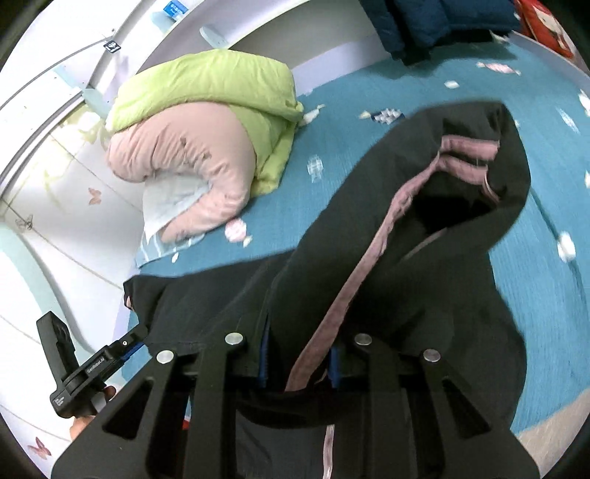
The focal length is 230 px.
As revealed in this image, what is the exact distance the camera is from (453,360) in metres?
0.133

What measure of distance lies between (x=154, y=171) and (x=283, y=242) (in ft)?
1.575

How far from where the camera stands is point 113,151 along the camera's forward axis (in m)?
0.513

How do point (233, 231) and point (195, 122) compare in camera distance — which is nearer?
point (195, 122)

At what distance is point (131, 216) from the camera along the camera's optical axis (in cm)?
91.2

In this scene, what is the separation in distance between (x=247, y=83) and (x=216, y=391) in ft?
2.167

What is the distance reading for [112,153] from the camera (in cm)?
51.8

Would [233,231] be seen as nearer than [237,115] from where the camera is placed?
No

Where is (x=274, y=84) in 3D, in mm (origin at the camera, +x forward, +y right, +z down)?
(545, -59, -450)

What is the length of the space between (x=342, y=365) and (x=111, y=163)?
84.5 cm

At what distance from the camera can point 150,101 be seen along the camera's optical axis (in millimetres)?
457

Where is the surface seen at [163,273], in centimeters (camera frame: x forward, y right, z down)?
(77.1, -51.2, 13.0)

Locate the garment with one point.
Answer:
(405, 221)

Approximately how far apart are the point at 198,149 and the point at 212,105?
0.128 m

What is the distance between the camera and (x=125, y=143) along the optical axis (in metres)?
0.496

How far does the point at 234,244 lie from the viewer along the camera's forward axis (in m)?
0.593

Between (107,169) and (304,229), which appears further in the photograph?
(107,169)

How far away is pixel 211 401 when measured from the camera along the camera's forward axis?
0.045 meters
